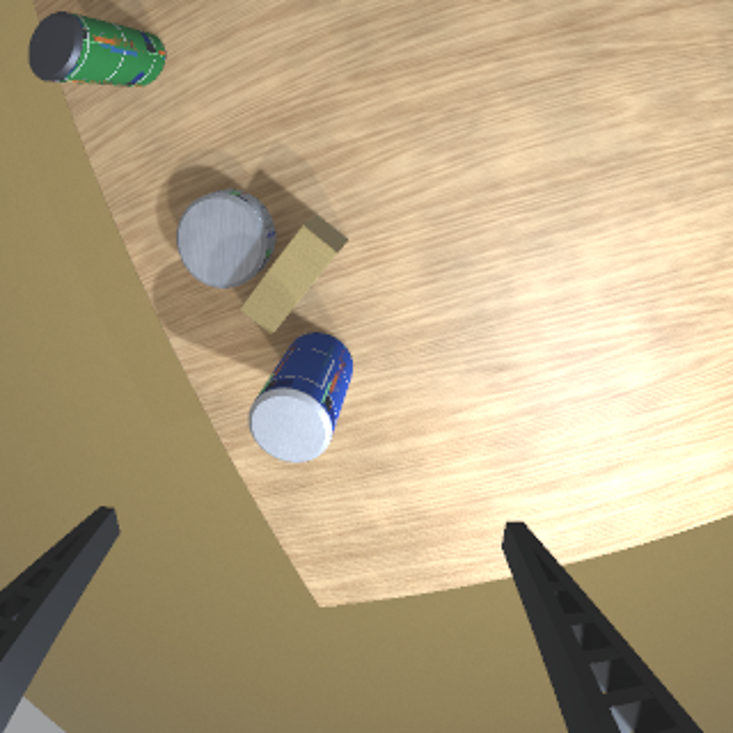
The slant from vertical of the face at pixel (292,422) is 90°.
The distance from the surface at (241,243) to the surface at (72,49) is 21 cm.
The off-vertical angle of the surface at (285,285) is 90°.
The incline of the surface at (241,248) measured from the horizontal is 0°.
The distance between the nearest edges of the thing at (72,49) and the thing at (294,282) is 20 cm.
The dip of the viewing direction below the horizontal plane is 64°.
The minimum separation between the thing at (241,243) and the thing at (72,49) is 12 cm.
